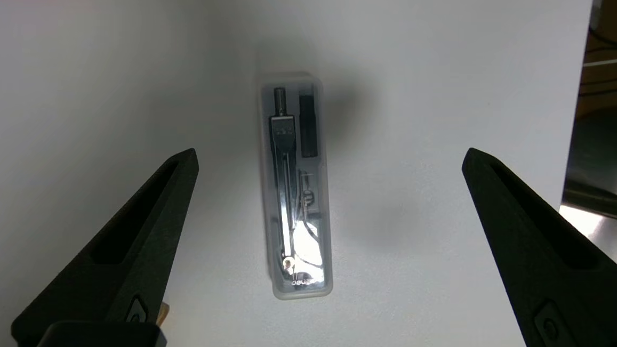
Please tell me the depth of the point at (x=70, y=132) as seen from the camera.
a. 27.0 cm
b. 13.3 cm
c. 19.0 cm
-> c
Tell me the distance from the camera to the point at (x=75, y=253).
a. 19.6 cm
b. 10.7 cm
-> a
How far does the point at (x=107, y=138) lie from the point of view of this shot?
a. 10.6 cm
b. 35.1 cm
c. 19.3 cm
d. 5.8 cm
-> c
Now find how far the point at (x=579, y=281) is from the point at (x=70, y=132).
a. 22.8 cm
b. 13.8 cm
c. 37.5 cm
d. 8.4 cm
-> a
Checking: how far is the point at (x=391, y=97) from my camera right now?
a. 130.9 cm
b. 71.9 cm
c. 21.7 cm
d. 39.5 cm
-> c
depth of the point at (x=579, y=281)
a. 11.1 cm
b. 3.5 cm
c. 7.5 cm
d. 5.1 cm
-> c
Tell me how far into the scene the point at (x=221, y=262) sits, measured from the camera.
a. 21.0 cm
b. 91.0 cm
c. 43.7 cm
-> a
